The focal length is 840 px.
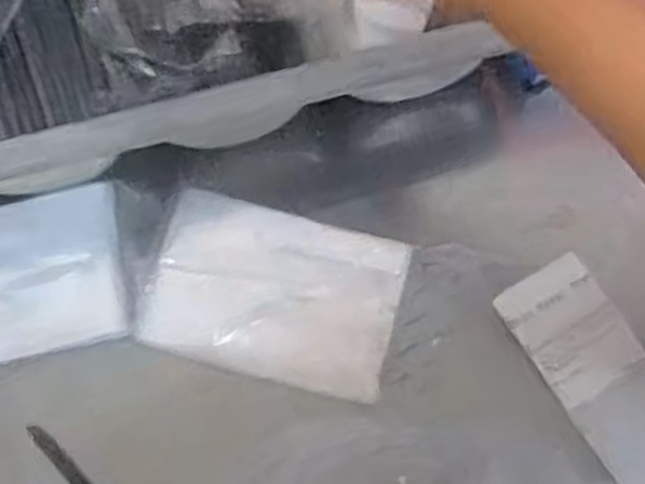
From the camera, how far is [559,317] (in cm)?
51.9

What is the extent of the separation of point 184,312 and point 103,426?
8.4 centimetres

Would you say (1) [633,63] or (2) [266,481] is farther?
(2) [266,481]

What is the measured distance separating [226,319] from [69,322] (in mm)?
101

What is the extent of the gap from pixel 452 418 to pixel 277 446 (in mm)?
108

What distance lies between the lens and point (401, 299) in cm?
52.0

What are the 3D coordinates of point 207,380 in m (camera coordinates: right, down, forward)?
(-0.069, 0.086, 0.513)

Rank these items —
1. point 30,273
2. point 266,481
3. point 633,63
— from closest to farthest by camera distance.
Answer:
point 633,63, point 266,481, point 30,273

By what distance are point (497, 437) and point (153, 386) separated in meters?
0.213

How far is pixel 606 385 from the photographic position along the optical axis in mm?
506

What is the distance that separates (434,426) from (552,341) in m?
0.091

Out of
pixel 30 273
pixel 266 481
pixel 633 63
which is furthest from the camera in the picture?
pixel 30 273

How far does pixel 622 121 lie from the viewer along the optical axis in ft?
1.099

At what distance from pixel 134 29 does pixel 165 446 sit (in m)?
0.246

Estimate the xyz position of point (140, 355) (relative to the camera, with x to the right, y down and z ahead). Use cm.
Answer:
(-11.2, 7.2, 52.5)

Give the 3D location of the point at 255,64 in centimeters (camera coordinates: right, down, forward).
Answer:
(-4.3, -11.4, 56.1)

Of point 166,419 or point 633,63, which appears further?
point 166,419

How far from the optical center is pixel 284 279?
1.733ft

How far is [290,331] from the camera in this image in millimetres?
517

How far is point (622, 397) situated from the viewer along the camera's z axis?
0.504 metres

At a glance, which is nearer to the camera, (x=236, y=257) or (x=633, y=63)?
(x=633, y=63)

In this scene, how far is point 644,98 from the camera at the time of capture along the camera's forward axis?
326 mm

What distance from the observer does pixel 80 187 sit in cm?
55.4
